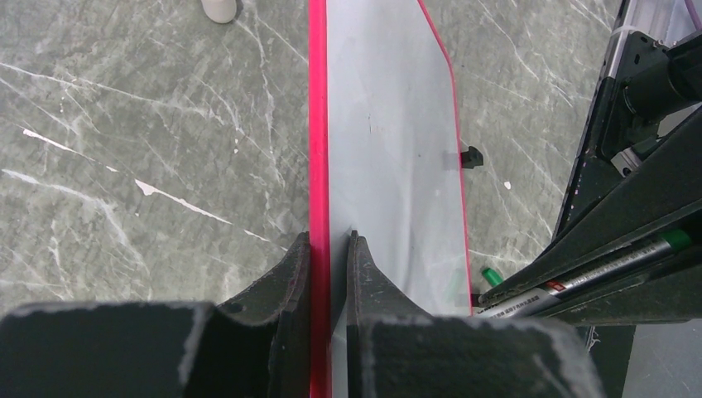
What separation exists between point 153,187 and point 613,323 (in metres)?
0.363

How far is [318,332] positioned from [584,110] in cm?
48.4

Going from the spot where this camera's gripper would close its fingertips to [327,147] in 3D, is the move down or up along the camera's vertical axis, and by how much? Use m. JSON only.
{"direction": "up", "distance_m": 0.038}

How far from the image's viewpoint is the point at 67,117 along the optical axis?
0.342m

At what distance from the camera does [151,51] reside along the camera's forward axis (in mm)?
368

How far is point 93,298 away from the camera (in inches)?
12.53

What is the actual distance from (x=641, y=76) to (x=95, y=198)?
2.041 ft

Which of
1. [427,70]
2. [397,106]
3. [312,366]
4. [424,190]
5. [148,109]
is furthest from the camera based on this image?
[148,109]

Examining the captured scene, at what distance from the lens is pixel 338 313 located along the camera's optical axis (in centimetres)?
12.4

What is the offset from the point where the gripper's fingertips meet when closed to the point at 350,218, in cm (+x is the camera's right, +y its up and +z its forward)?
(0.6, 1.0, -0.2)

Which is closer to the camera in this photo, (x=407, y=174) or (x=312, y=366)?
(x=312, y=366)

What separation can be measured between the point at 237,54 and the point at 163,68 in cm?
7.6

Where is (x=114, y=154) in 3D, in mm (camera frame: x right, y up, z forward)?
(-228, 45, 343)

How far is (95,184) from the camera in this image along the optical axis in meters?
0.335

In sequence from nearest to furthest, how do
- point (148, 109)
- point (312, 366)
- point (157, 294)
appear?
point (312, 366)
point (157, 294)
point (148, 109)

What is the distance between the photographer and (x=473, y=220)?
0.398m

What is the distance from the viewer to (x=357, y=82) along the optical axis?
0.553 feet

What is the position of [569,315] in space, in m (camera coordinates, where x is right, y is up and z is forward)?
(0.081, -0.042, 0.131)

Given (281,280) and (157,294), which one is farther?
(157,294)

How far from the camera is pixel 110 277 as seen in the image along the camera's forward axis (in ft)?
1.062

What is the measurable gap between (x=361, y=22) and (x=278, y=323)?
0.534ft

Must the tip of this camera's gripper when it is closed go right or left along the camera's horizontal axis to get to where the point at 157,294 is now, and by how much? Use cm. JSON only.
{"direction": "left", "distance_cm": 17.2}

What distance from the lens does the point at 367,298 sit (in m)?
0.084

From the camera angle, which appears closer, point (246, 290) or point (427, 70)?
point (246, 290)

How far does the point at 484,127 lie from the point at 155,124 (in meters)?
0.361

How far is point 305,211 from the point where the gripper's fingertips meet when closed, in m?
0.221

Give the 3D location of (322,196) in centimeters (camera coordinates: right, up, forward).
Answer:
(-1.0, 0.2, 12.9)
